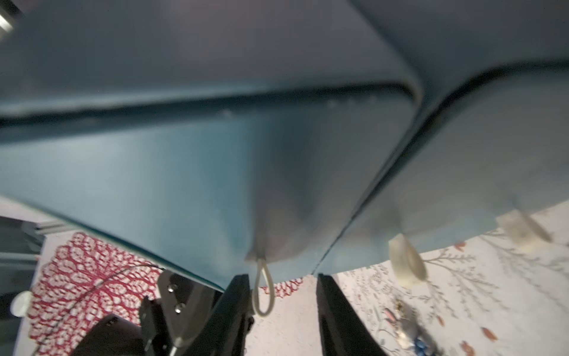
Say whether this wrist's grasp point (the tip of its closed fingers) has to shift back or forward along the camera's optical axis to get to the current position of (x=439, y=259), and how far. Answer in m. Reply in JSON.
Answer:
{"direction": "forward", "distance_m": 0.127}

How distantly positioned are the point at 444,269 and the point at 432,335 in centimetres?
9.7

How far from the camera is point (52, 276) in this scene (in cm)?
64.0

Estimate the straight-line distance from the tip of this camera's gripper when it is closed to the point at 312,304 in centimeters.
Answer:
65.7

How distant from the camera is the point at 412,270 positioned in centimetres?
9.8

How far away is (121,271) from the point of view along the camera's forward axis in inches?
25.80

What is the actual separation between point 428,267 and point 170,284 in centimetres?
28.5

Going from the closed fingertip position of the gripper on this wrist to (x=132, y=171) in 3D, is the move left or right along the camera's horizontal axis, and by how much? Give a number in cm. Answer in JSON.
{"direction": "left", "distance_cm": 3.1}

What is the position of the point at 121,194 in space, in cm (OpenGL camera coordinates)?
(-3.6, -0.4, -4.4)

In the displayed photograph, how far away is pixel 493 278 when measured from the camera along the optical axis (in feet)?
0.557

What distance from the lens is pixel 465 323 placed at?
7.97 inches

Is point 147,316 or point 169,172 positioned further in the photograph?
point 147,316

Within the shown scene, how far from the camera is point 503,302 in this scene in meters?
0.165

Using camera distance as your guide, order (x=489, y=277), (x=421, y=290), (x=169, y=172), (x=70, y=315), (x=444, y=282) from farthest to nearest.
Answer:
(x=70, y=315) > (x=421, y=290) > (x=444, y=282) > (x=489, y=277) > (x=169, y=172)

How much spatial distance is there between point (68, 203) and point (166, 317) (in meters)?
0.167

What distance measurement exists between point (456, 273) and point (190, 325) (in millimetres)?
256

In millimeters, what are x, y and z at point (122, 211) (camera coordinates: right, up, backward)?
(-39, -8, -49)

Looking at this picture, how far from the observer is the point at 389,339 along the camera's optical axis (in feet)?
1.154

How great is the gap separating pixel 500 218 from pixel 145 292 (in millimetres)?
837

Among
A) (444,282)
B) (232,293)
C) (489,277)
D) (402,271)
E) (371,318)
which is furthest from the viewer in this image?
(371,318)

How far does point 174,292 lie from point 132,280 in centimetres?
65.6

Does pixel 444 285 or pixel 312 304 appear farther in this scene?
pixel 312 304

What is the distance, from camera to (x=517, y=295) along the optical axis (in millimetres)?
155

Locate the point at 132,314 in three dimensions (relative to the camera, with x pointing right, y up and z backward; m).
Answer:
(-0.462, -0.404, -0.613)

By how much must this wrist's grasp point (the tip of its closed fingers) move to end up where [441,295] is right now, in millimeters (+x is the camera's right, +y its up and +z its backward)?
(182, -79, -132)

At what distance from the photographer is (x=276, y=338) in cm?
60.7

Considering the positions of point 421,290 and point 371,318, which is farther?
point 371,318
